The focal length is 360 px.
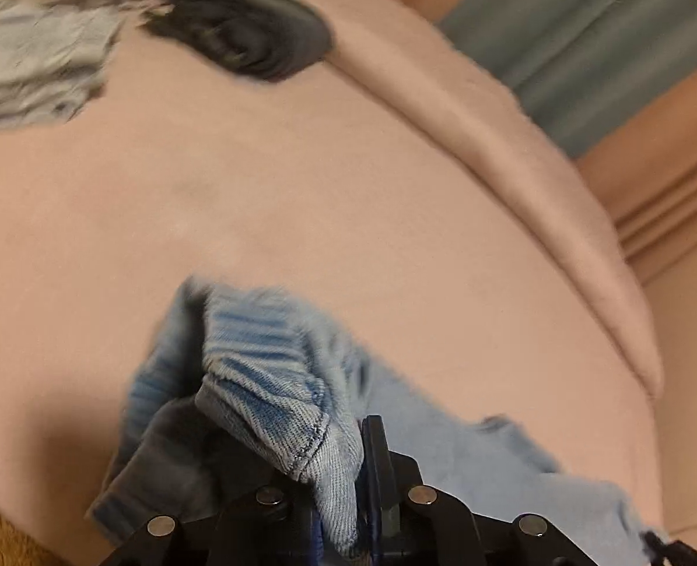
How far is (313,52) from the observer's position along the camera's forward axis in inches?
16.33

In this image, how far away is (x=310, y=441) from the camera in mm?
81

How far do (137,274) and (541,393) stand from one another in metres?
0.39

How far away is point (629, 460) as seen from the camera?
1.517 feet

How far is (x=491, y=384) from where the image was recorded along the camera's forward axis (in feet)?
1.00

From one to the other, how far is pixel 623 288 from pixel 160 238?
0.89m

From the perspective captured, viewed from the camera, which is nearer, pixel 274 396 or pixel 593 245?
pixel 274 396

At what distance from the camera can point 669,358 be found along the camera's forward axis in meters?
1.06

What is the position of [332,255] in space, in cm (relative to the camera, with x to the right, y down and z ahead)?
(-1.2, -2.1, 27.7)

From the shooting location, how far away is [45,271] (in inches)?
5.97

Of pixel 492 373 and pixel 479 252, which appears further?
pixel 479 252

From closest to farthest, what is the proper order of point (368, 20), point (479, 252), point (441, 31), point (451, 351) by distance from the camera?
point (451, 351) < point (479, 252) < point (368, 20) < point (441, 31)

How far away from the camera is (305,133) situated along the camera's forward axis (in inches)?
13.93

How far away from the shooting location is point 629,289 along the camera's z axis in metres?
0.75

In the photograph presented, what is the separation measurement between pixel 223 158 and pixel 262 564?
0.905 feet

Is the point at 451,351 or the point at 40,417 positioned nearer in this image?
the point at 40,417

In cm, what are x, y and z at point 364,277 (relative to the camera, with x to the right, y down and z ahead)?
(1.2, -0.4, 28.3)

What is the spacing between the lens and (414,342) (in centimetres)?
27.8

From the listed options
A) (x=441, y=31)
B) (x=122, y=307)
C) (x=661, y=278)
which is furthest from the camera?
(x=661, y=278)

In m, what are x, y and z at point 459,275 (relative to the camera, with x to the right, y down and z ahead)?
(0.112, -0.009, 0.367)

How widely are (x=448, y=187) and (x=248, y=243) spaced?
0.32 meters

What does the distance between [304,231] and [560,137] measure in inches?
48.06

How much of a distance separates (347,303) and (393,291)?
2.02 inches
